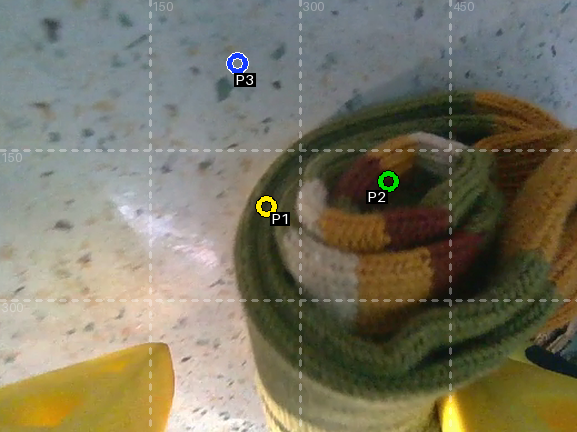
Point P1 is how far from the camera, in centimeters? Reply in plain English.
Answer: The camera is 8.6 cm from point P1.
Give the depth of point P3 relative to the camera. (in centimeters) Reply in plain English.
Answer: 7.6 cm.
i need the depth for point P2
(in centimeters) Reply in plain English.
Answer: Close to 7.8 cm.
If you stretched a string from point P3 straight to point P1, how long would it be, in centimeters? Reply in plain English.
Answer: Estimated: 2.7 cm.
